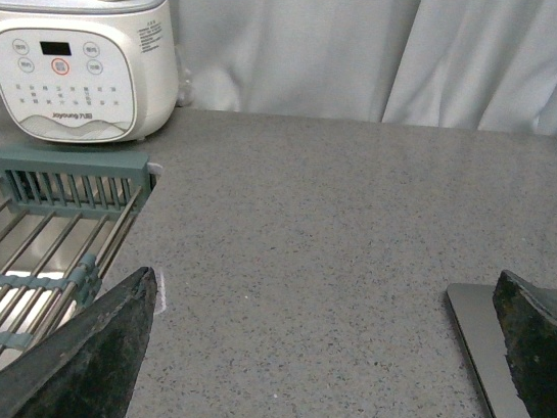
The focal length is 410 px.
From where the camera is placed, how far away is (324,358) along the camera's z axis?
0.986ft

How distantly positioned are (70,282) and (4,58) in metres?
0.27

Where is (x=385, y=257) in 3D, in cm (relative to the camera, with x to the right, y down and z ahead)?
(10.4, 4.7, 39.5)

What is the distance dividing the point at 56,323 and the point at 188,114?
386 mm

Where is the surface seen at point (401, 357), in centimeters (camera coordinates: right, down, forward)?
(9.2, 11.1, 30.4)

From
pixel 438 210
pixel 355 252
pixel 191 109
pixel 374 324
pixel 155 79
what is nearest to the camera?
pixel 374 324

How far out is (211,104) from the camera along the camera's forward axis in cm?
67.5

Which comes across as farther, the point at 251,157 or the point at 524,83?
the point at 524,83

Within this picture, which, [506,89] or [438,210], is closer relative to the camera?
[438,210]

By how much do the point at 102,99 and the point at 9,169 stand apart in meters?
0.15

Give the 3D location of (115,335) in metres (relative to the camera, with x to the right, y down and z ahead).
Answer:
(-0.031, 0.024, 0.078)

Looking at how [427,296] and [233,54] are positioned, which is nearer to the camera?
[427,296]

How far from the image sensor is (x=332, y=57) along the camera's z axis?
1.963 ft

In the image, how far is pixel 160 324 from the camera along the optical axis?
1.041ft

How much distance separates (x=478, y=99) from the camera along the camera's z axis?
2.087ft

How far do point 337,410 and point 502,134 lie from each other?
22.19 inches

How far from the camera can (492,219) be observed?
45.8 centimetres

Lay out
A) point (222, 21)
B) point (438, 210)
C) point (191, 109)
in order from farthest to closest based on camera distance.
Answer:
point (191, 109) > point (222, 21) > point (438, 210)

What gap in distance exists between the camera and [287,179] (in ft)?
1.65

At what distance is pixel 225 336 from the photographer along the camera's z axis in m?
0.31

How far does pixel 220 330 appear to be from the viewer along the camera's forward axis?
1.035 feet

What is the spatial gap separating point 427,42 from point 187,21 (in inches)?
13.85

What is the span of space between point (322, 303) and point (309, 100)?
39.0 cm
